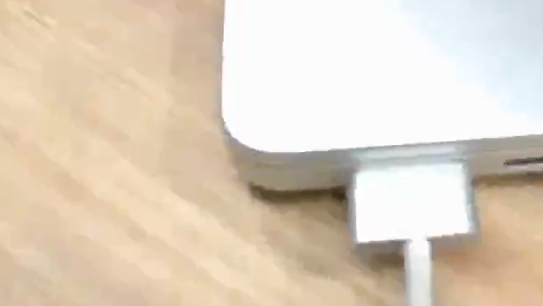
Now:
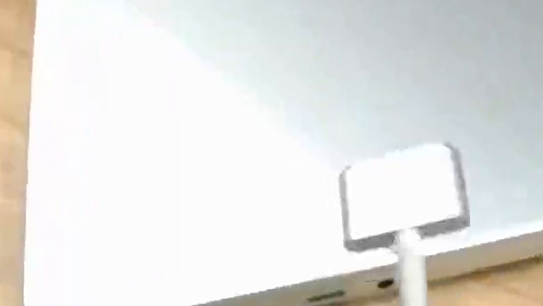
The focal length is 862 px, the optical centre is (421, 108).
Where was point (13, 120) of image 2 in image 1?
out of view
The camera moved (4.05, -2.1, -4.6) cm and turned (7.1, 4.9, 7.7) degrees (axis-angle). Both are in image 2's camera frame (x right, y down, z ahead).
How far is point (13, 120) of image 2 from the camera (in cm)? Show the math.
Match in image 1: out of view, so can't triangulate
Depth ≈ 22.4 cm
